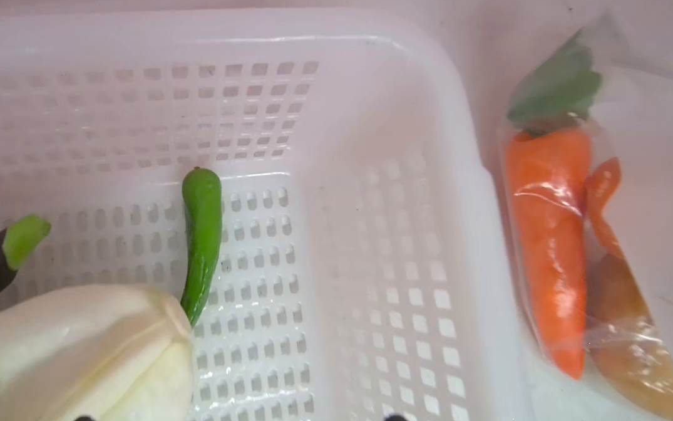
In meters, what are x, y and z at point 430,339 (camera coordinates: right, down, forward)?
(0.035, 0.048, 0.182)

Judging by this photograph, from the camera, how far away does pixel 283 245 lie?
0.25 metres

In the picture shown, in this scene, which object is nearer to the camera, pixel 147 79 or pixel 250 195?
pixel 147 79

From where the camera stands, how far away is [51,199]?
198mm

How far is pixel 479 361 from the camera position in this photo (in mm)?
167

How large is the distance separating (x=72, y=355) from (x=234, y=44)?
4.78 inches

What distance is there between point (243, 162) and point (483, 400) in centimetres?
15.3

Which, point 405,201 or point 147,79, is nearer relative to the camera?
point 147,79

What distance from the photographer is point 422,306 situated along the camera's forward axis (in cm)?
18.4

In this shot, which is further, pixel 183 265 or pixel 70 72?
pixel 183 265

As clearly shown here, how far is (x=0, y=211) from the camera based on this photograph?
7.37 inches

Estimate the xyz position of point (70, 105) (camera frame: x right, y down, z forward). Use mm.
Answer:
(-107, -40, 149)

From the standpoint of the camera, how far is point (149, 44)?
139 millimetres

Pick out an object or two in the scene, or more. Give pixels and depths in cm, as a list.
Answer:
- small green pepper (201, 239): 20.9 cm
- carrot (548, 225): 27.5 cm

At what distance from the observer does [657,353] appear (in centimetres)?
26.1

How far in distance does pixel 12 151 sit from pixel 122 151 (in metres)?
0.05

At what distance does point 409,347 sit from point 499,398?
0.124 ft

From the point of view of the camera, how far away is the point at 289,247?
0.815 ft
